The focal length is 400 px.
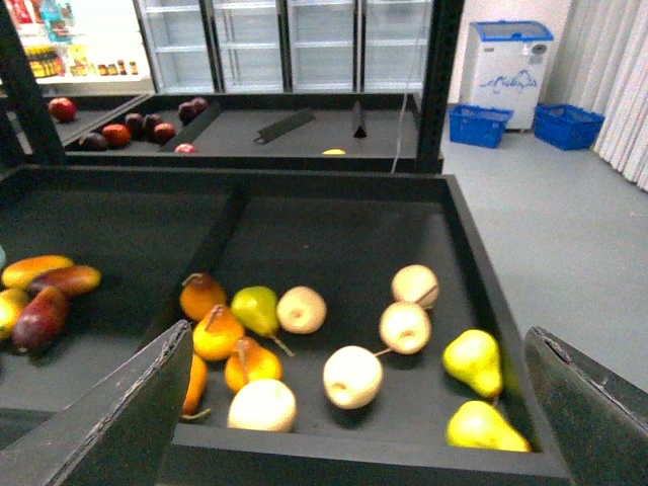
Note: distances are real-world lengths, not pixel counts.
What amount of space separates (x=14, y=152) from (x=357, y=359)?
1.149 metres

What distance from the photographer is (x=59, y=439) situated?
0.205 feet

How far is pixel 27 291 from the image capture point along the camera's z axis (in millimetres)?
732

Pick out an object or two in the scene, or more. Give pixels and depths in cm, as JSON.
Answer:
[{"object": "yellow-orange mango", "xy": [32, 269], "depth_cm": 75.8}]

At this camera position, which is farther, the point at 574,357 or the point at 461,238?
the point at 461,238

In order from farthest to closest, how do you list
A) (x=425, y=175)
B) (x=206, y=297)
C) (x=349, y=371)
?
1. (x=425, y=175)
2. (x=206, y=297)
3. (x=349, y=371)

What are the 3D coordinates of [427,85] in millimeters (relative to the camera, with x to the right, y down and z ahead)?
(248, -391, 966)

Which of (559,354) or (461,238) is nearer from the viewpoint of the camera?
(559,354)

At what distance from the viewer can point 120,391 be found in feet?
0.240

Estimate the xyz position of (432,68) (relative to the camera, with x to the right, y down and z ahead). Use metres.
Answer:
(0.254, -0.421, 0.939)

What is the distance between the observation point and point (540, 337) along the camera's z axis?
94 millimetres

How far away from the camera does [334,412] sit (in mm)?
547

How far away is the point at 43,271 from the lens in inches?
29.91

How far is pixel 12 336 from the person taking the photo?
0.633m

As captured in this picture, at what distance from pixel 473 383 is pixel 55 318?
667 millimetres

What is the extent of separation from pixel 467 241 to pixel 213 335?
513 mm

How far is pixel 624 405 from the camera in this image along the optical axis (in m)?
0.071

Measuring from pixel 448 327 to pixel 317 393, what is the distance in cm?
25.4
